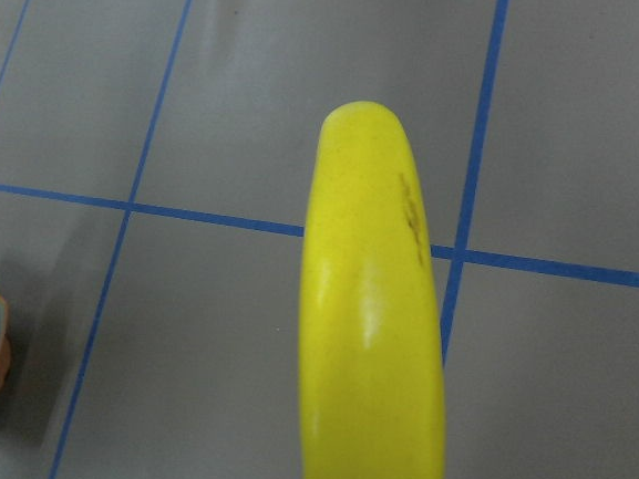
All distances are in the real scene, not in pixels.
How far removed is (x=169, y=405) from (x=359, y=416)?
0.44 meters

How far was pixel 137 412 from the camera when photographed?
53.2 centimetres

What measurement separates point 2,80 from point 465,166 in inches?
31.26

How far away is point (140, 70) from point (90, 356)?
0.37 metres

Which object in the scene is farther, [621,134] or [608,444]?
[621,134]

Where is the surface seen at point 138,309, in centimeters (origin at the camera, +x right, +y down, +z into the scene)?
(-20.0, 7.7, 56.6)

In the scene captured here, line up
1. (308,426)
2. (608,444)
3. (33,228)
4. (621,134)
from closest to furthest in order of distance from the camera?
(308,426) → (608,444) → (621,134) → (33,228)

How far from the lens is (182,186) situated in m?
0.58

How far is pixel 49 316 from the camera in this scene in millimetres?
639

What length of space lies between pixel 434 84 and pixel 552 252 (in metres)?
0.18

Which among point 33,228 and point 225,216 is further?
point 33,228

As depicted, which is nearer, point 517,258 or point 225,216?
point 517,258

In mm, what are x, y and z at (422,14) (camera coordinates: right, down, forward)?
(96, -210, 479)

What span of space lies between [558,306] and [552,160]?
0.368 feet

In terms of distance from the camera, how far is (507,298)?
382mm

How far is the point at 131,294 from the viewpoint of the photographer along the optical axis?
57.7cm

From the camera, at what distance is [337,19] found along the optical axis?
528mm

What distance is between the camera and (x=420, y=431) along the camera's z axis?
125 millimetres

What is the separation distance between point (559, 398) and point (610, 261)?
0.10 meters

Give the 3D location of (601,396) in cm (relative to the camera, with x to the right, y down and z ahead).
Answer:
(18.9, 10.5, 33.8)

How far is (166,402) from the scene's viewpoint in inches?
20.31

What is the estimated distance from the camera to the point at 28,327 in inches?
25.79

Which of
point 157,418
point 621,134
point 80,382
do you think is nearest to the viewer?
point 621,134
